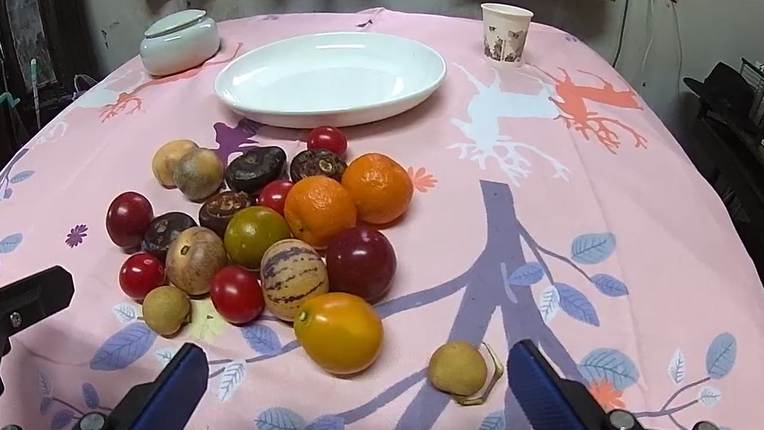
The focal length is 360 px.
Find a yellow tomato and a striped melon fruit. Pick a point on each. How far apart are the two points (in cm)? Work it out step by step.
Yellow tomato: pixel (339, 331), depth ~ 15.5 cm
Striped melon fruit: pixel (295, 277), depth ~ 17.2 cm
Difference in the image plane ~ 3.1 cm
Depth difference = 17.2 - 15.5 = 1.7 cm
Total distance = sqrt(difference in the image plane**2 + depth difference**2) = sqrt(3.1**2 + 1.7**2) = 3.5 cm
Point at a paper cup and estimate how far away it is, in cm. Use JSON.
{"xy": [506, 34], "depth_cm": 39.1}
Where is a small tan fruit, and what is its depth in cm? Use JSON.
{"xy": [457, 366], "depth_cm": 15.3}
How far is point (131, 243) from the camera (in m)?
0.225
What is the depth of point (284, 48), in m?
0.433
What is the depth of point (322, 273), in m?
0.181
